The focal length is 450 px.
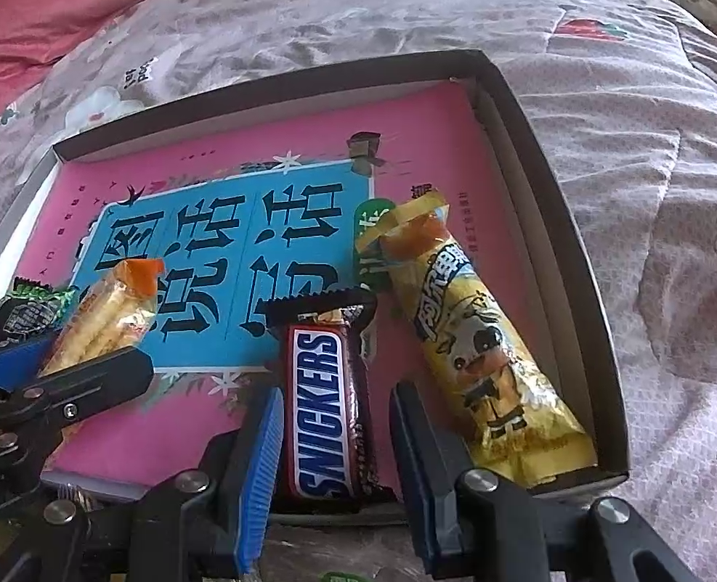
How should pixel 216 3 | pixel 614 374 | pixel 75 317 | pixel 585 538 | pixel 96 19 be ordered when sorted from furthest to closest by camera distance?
pixel 96 19 > pixel 216 3 > pixel 75 317 > pixel 614 374 > pixel 585 538

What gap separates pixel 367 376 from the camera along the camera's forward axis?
0.151 m

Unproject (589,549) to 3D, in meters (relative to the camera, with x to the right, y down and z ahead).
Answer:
(0.043, 0.048, 0.064)

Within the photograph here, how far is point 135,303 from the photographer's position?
0.154m

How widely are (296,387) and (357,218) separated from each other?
0.089 metres

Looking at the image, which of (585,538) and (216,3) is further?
(216,3)

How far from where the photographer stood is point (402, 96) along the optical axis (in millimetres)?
237

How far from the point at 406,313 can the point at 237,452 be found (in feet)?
0.262

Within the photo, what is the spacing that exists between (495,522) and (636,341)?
12.2 cm

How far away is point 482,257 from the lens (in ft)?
0.555

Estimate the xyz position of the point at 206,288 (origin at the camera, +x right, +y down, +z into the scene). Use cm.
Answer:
(-6.6, -0.1, 18.5)

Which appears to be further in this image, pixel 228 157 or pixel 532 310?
pixel 228 157

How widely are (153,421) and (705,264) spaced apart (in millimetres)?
230

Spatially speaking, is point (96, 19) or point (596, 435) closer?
point (596, 435)

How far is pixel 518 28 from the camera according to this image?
1.024 ft

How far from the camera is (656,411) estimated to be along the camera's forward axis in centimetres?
13.5

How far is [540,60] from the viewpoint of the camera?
0.809ft

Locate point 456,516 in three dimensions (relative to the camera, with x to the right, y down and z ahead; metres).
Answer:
(0.019, 0.042, 0.074)

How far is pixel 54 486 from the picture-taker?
11.3 centimetres

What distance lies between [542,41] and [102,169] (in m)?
0.342

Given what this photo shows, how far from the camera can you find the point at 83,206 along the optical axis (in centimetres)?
24.5

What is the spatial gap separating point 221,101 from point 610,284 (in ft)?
0.767

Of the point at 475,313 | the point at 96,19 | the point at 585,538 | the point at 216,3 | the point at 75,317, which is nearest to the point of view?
the point at 585,538
